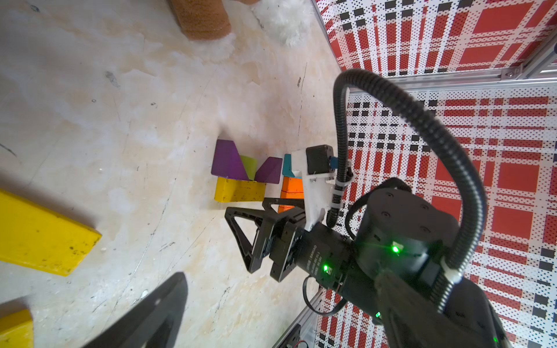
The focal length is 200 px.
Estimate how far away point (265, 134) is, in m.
0.321
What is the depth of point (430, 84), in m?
0.624
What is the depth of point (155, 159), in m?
0.184
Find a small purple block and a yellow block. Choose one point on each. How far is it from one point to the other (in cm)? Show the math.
Small purple block: at (267, 174), depth ≈ 31.7 cm
Yellow block: at (59, 249), depth ≈ 13.0 cm
Gap in the image plane ≈ 13.4 cm
Depth gap = 31.7 − 13.0 = 18.7 cm
Straight-line distance = √(gap in the image plane² + depth gap²) = √(13.4² + 18.7²) = 23.0 cm
